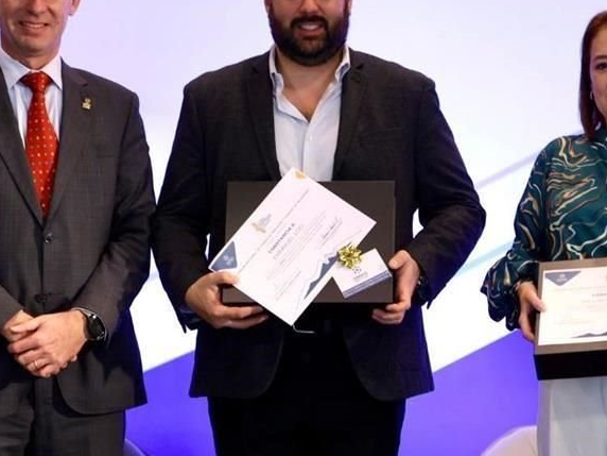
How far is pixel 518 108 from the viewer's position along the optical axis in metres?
5.53

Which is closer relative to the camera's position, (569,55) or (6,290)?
(6,290)

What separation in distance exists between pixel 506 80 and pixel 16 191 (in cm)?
243

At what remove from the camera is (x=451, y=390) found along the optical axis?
18.4ft

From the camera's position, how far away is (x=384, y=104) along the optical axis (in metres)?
3.66

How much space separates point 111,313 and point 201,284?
0.91ft

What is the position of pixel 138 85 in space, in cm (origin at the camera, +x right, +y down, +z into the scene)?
(-63, -54, 574)

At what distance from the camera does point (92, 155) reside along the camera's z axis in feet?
12.2

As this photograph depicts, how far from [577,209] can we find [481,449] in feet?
7.29

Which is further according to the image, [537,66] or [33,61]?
[537,66]

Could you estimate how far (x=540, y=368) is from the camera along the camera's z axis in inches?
136

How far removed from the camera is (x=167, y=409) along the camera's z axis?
18.9 ft

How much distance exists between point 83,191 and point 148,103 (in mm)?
2080

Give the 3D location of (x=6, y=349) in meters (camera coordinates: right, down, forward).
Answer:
(-0.71, 0.29, 3.59)

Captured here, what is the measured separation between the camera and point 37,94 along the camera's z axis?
376 centimetres

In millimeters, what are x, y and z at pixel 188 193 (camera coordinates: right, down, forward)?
(-285, -84, 3707)

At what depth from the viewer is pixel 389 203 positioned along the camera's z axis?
11.3 ft

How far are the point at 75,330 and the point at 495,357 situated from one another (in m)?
2.39

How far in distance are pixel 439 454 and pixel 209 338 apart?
2.22 m

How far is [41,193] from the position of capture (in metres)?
3.68

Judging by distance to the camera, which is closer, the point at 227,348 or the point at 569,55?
the point at 227,348
